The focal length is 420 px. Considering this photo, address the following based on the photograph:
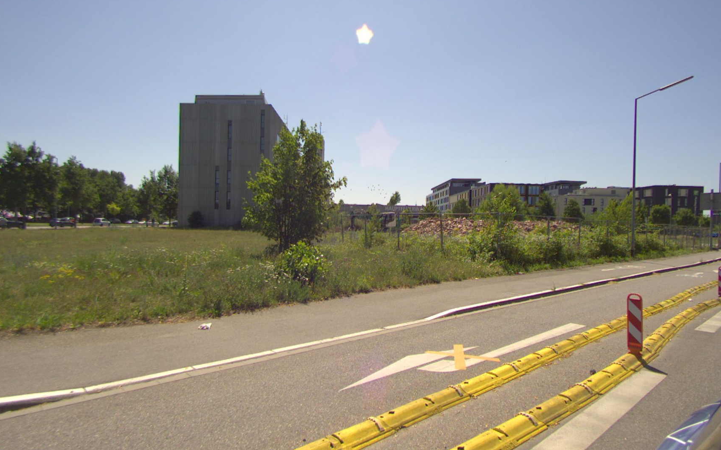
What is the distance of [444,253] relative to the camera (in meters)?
16.6

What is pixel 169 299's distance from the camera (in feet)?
23.5

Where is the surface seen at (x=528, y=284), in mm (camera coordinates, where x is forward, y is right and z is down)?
(11251, 4424, 1504)

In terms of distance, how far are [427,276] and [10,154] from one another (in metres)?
59.4

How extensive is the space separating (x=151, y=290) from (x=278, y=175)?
324 inches

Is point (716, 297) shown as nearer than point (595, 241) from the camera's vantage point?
Yes

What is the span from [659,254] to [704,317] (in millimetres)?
21007

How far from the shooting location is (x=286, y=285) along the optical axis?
8478mm

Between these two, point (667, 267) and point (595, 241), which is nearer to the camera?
point (667, 267)

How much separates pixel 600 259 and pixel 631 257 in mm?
3721

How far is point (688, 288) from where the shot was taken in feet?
38.3

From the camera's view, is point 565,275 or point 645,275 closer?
point 565,275

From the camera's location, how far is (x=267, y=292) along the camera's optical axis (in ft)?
25.2

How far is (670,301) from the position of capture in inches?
353

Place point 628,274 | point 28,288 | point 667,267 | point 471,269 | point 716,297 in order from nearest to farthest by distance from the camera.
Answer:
point 28,288, point 716,297, point 471,269, point 628,274, point 667,267

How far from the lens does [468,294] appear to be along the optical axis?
366 inches

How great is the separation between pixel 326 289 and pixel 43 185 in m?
56.5

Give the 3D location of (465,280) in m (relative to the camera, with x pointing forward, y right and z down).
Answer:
(11.71, 2.88, 1.46)

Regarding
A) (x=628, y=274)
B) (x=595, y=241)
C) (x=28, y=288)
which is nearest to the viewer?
(x=28, y=288)

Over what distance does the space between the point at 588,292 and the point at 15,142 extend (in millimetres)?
63919

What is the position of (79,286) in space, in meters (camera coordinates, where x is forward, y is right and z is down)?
(7.56, -5.22, 1.10)

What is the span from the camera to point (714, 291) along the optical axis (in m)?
11.1

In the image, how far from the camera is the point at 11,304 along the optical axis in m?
6.13
